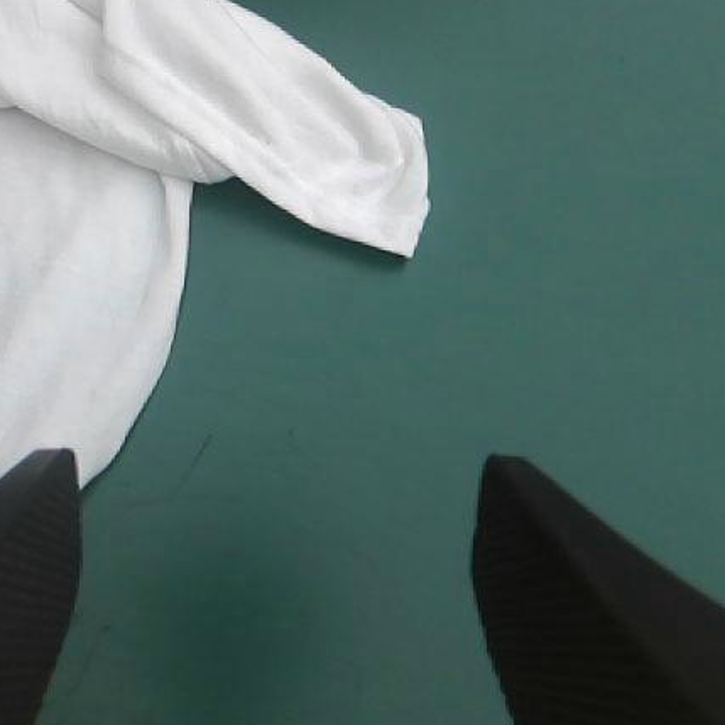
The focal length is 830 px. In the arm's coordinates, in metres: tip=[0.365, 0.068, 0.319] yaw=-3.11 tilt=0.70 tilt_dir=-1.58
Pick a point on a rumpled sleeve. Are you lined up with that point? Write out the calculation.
Rumpled sleeve: at (306, 147)
Going straight down, the gripper lands at: (245, 558)
Offset right in the image ~ 0.022 m
Offset up in the image ~ 0.175 m
Image right, in the arm's axes = (cos(yaw), sin(yaw)) = (cos(-3.11), sin(-3.11)) = (-1.000, -0.032)
Image up, in the arm's axes = (-sin(yaw), cos(yaw)) = (0.032, -1.000)
Move = offset right * image right + offset up * image up = 0.022 * (-1.000, -0.032) + 0.175 * (0.032, -1.000) = (-0.016, -0.176) m
Target = tip + move = (0.365, 0.068) + (-0.016, -0.176) = (0.349, -0.108) m
Distance to move = sqrt((-0.016)**2 + (-0.176)**2) = 0.177 m
Lined up (within 0.02 m)? 0.177 >= 0.02, so no
